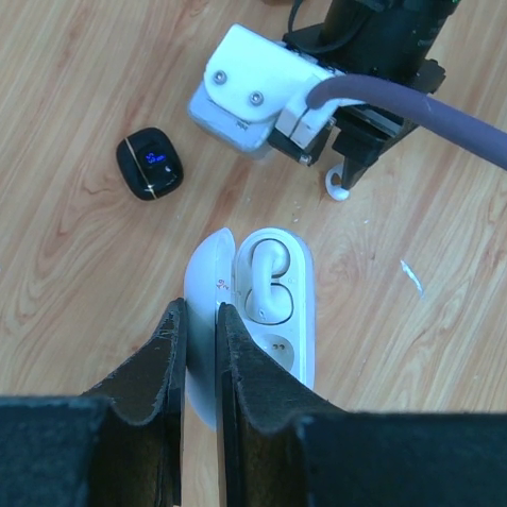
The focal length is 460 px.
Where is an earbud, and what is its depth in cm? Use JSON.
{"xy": [270, 302], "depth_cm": 14.5}
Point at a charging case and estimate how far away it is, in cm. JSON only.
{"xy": [217, 275], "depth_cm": 14.1}
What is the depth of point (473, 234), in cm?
35.2
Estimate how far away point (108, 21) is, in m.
0.381
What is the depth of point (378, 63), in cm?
22.6
